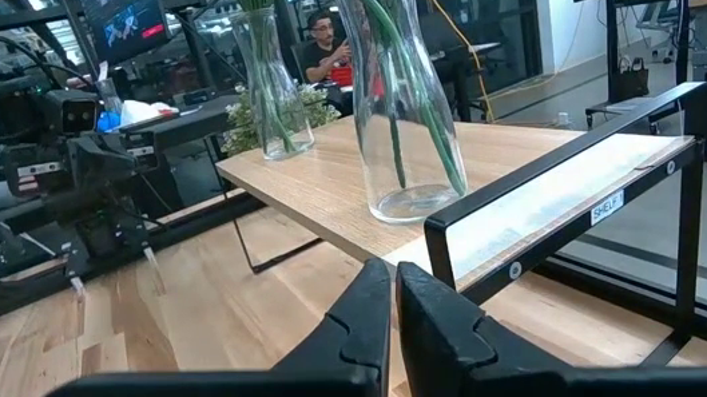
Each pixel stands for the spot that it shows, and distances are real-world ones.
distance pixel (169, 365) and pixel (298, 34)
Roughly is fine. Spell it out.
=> Three hundred seventy-three centimetres.
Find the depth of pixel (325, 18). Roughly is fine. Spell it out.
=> Three hundred forty-four centimetres.
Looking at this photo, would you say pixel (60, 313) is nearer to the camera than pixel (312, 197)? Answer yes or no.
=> No.
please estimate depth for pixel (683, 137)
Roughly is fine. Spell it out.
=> Twenty-five centimetres.
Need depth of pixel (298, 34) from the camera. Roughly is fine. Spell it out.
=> Three hundred seventy-seven centimetres.
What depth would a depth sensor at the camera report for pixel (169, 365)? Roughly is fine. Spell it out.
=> Forty-two centimetres.
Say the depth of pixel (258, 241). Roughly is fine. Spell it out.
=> Sixty-five centimetres.
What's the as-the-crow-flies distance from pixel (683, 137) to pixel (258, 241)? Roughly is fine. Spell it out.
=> Fifty-three centimetres.
